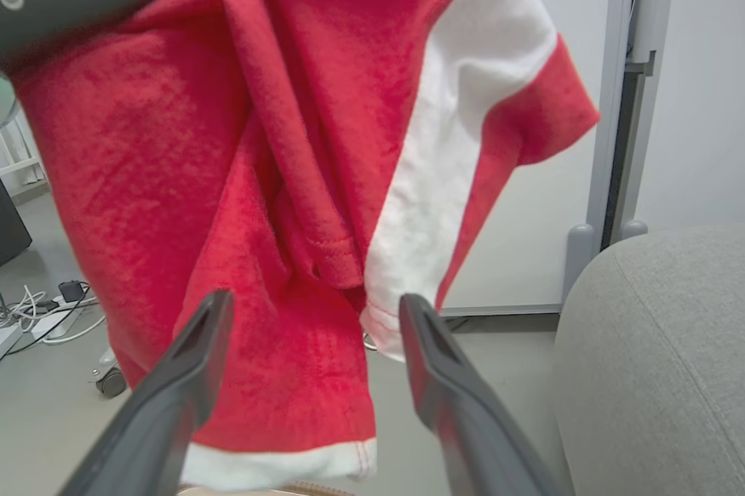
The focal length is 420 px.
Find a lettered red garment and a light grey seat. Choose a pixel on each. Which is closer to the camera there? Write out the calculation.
Lettered red garment: at (290, 129), depth ≈ 11.3 cm
Light grey seat: at (710, 350), depth ≈ 28.2 cm
Compare the depths: 11.3 < 28.2
Closer: lettered red garment
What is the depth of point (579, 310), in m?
0.452
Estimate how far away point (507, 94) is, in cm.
11.8
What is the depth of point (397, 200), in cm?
11.8
